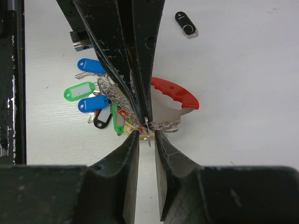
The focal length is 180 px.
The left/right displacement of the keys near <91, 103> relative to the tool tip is 0.085 meters to the left.
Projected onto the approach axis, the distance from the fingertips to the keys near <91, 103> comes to 0.102 meters.
